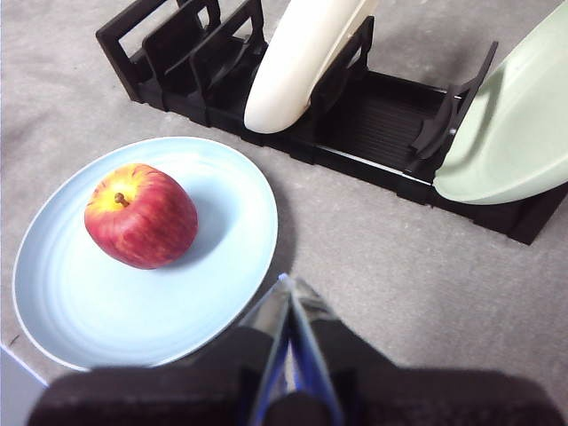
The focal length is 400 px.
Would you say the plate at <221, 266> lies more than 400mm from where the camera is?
no
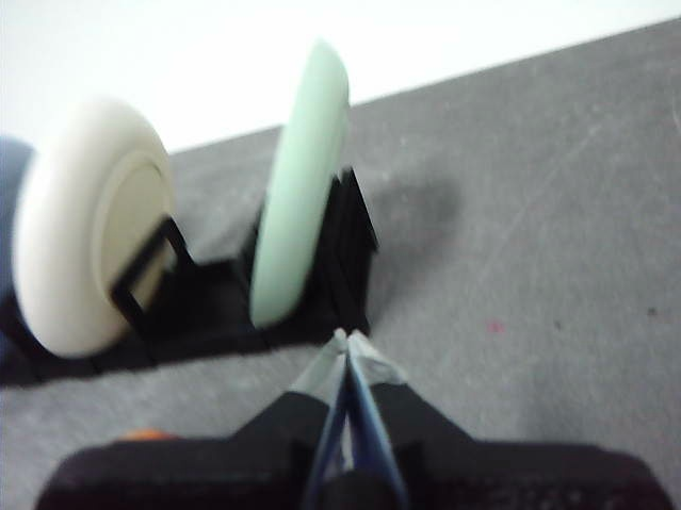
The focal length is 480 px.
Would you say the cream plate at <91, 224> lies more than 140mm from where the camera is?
yes
